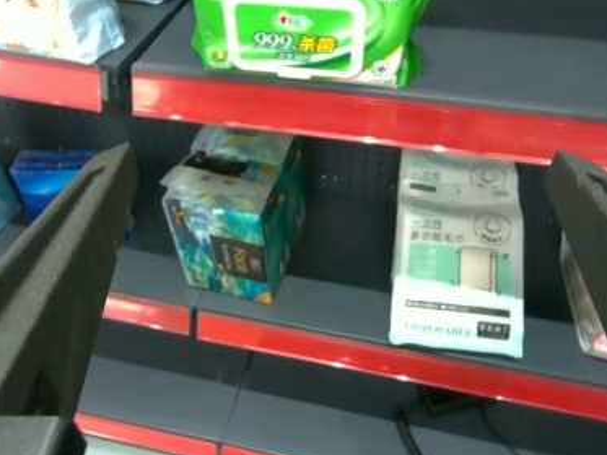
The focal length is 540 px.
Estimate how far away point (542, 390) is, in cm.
67.5
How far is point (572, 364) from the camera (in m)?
0.687
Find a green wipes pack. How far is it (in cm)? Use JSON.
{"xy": [305, 13], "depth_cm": 41.8}
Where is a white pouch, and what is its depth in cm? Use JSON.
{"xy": [459, 251], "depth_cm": 70.8}
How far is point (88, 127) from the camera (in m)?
0.894
